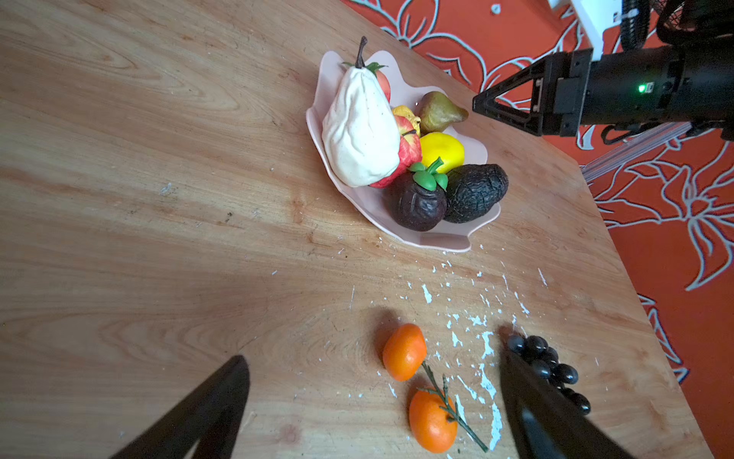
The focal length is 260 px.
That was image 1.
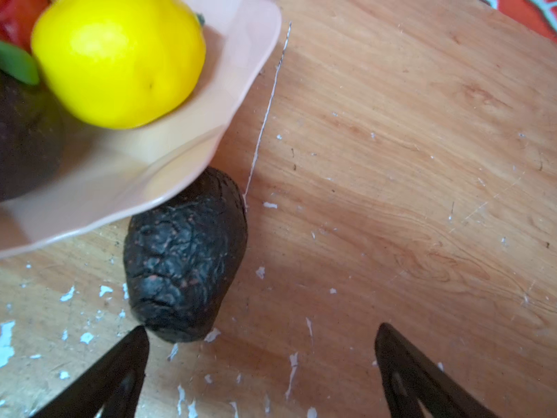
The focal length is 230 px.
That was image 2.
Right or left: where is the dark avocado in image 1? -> Right
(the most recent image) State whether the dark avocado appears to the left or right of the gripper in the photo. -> Left
